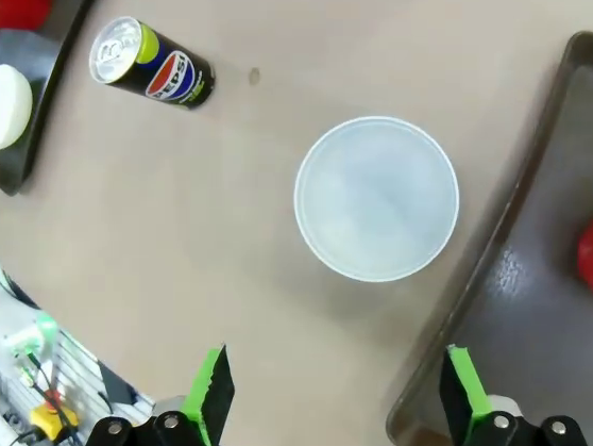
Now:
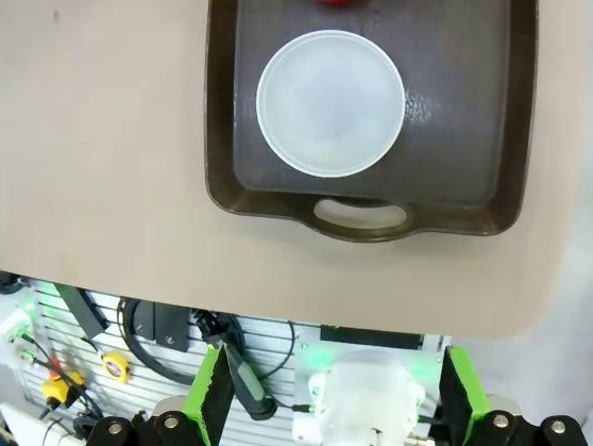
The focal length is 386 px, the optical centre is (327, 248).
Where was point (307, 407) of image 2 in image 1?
out of view
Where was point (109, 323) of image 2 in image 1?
[141, 399]
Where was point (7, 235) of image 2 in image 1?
[69, 288]
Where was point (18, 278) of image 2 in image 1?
hidden
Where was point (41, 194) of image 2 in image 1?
[142, 283]
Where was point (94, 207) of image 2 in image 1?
[215, 343]
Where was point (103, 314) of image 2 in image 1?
[136, 390]
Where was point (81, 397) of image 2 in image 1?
[70, 438]
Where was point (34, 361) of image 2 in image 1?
[33, 386]
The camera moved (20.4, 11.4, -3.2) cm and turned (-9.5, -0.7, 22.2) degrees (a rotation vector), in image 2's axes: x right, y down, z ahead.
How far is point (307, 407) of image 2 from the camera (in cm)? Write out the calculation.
Same point in image 1: out of view, so can't triangulate
Depth ≈ 59.9 cm
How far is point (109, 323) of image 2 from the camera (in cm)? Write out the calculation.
Same point in image 1: (141, 399)
Lens distortion: too large to triangulate
Depth ≈ 64.0 cm
